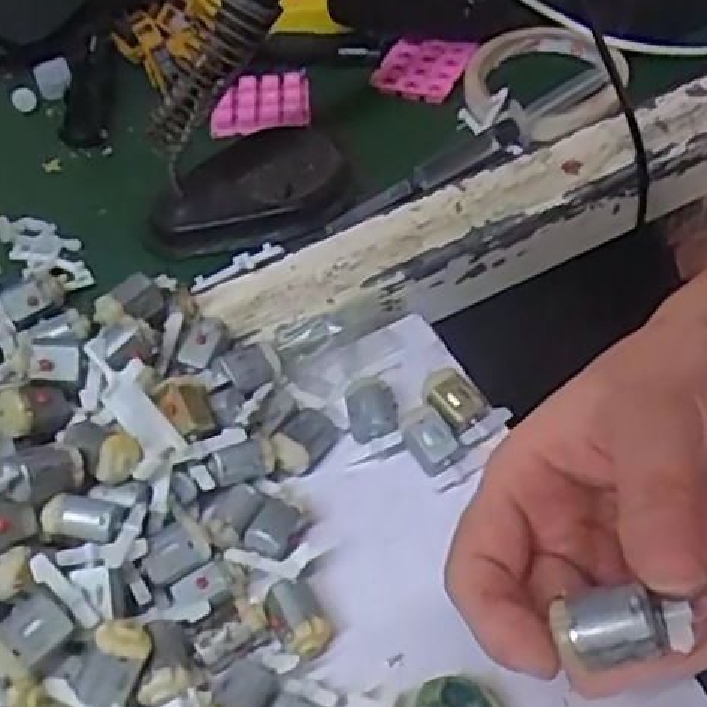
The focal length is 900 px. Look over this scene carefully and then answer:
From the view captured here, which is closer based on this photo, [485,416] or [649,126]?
[485,416]

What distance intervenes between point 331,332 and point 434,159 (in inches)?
5.03

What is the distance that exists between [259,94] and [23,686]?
0.371 meters

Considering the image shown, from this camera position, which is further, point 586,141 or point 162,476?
point 586,141

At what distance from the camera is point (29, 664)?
30.2cm

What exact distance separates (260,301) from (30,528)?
0.505ft

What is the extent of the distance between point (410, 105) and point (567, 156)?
10.9 centimetres

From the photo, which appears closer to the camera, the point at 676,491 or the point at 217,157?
the point at 676,491

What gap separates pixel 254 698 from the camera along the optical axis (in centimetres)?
31.9

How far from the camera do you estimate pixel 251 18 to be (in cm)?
41.0

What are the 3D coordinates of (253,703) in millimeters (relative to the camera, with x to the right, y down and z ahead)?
(-35, 123, 318)

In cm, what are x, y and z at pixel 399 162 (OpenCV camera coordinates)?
(2.6, -10.5, 49.4)

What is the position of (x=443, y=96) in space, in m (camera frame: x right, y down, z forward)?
(0.054, -0.154, 0.537)

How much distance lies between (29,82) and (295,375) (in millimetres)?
303

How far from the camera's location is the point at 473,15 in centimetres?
57.6

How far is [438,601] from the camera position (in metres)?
0.347

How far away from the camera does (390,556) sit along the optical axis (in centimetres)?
36.3

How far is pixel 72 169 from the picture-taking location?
0.535m

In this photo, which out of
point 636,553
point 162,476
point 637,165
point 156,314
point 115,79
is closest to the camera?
point 636,553

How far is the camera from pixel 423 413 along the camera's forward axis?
381mm

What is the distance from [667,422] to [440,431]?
13.3 cm

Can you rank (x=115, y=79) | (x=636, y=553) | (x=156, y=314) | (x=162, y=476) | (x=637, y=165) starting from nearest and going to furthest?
1. (x=636, y=553)
2. (x=162, y=476)
3. (x=156, y=314)
4. (x=637, y=165)
5. (x=115, y=79)

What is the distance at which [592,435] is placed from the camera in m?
0.265
